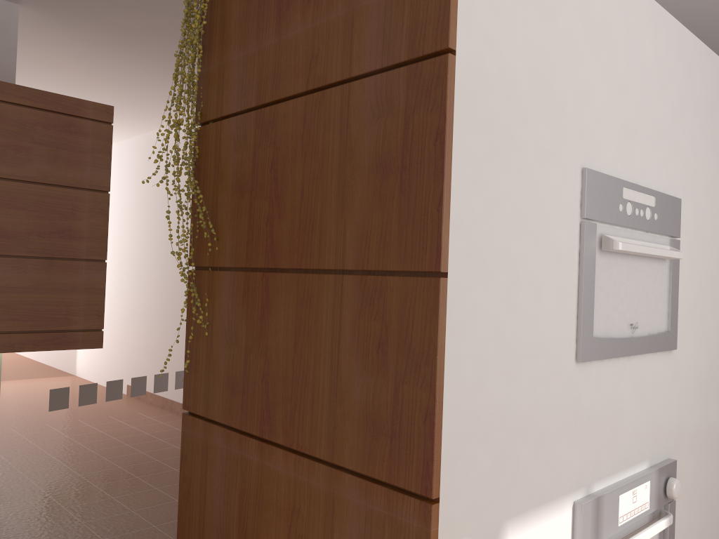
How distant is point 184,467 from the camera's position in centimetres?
172

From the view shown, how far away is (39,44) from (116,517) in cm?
270

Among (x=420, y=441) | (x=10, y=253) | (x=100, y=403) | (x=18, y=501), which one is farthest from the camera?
(x=100, y=403)

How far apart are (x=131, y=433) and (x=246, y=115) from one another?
3.65 meters

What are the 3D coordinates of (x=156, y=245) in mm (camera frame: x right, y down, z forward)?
(-1836, -220, 5643)

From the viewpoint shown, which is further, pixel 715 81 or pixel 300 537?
pixel 715 81

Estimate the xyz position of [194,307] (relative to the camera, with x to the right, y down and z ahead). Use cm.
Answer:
(-44, 10, 164)

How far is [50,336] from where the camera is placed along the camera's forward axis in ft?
9.50

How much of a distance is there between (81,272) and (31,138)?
0.65 meters

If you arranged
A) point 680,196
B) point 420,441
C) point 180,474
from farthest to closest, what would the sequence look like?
point 680,196, point 180,474, point 420,441

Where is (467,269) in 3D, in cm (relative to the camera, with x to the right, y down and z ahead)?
(20, 0, 115)

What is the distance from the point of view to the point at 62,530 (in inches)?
111

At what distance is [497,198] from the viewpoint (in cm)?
122

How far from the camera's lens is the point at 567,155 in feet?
4.63

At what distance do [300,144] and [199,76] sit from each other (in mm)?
531

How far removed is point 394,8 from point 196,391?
1091 mm

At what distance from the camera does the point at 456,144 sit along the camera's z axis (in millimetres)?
1125

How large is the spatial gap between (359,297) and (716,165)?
157cm

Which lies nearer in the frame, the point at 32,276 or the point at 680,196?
the point at 680,196

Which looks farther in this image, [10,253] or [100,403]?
[100,403]

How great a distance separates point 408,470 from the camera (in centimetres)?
114

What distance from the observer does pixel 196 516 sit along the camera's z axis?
65.4 inches

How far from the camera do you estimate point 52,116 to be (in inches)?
114
